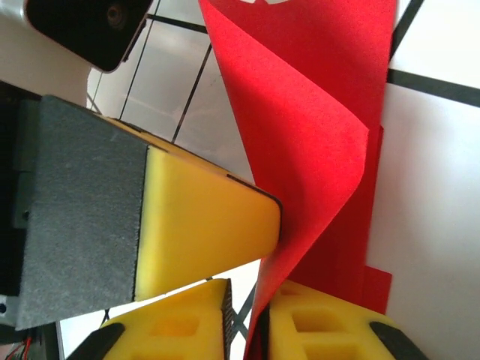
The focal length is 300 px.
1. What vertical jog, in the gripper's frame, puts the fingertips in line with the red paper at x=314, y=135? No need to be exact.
You'd move 5 cm up.
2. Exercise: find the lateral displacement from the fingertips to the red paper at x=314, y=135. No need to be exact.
Maybe 2 cm right.
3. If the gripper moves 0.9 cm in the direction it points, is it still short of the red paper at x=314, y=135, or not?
yes
